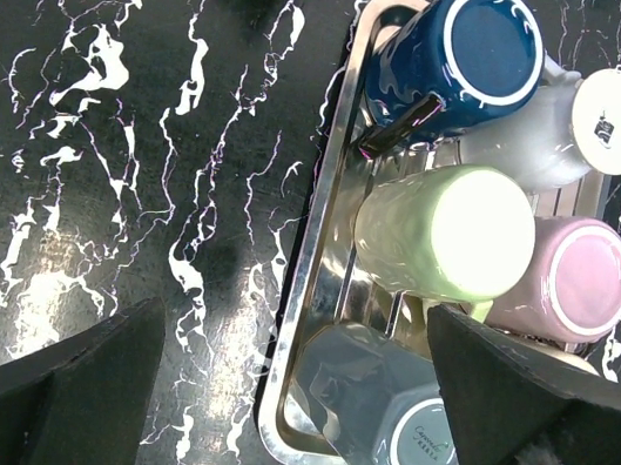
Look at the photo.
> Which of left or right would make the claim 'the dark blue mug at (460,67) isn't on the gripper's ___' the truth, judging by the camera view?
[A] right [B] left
[B] left
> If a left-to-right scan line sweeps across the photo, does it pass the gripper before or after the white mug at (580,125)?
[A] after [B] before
[B] before
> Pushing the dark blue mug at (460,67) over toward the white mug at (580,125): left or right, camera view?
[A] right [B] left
[A] right
